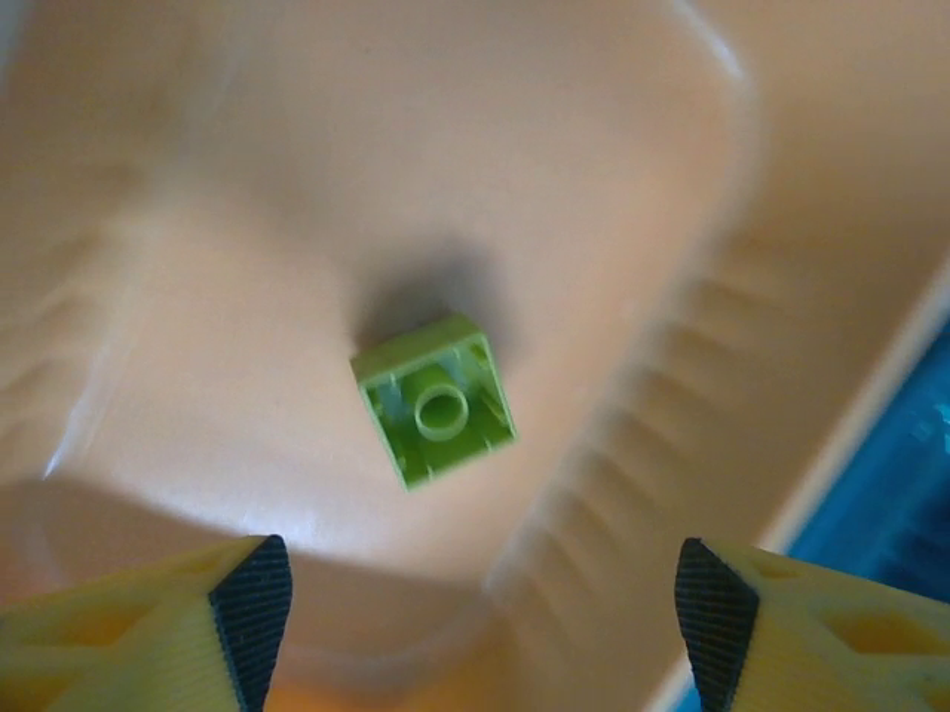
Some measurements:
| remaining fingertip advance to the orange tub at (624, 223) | 0.098 m |
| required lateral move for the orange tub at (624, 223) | right |
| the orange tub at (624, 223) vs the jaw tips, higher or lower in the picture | higher |
